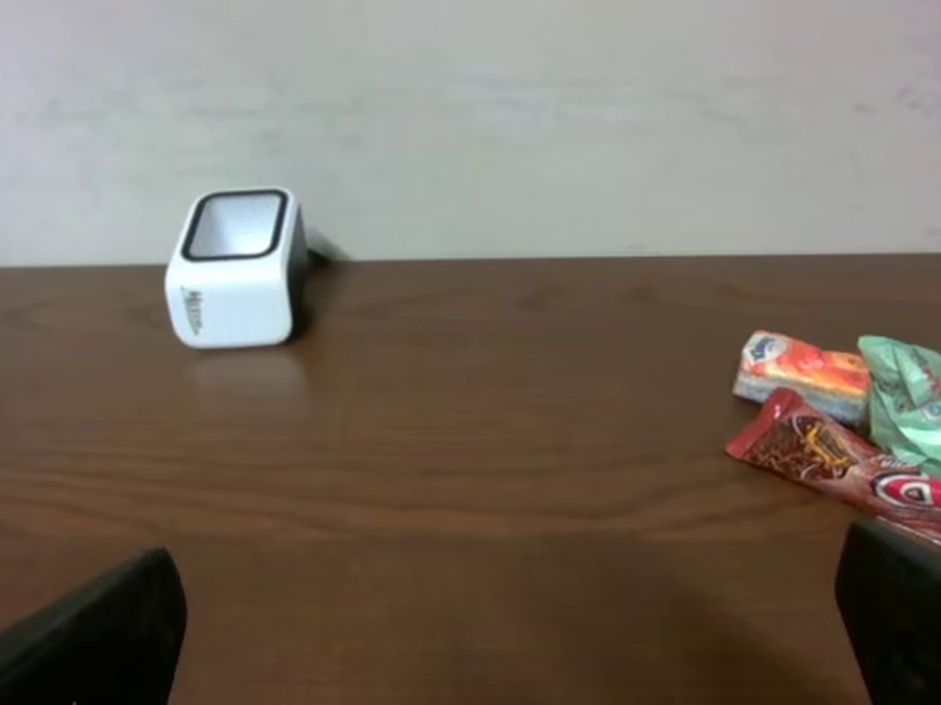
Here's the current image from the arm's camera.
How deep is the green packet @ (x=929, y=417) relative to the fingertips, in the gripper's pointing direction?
That'd be 22.1 centimeters.
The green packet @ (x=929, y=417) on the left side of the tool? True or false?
False.
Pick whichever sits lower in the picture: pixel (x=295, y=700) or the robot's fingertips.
In the picture, pixel (x=295, y=700) appears lower than the robot's fingertips.
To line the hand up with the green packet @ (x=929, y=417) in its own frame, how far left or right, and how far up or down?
Go 22.4 centimeters right and 9.6 centimeters down.
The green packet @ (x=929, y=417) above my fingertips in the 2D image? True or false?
True.
